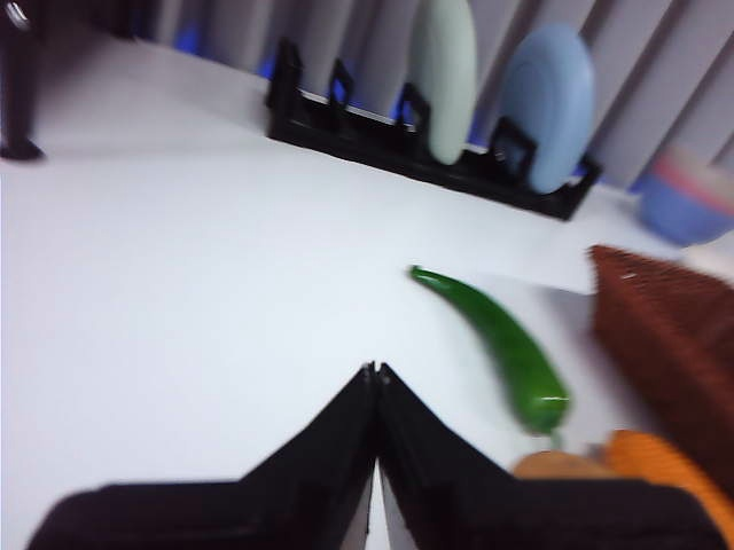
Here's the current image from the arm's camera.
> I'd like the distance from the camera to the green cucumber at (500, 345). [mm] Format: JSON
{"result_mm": 348}
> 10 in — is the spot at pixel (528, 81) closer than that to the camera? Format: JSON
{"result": false}
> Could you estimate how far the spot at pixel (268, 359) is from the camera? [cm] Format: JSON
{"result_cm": 29.0}
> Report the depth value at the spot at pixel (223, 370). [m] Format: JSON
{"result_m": 0.271}
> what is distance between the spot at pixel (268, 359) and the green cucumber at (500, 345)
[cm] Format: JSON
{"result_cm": 15.4}
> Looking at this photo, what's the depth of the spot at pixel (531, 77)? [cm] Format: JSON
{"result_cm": 62.1}
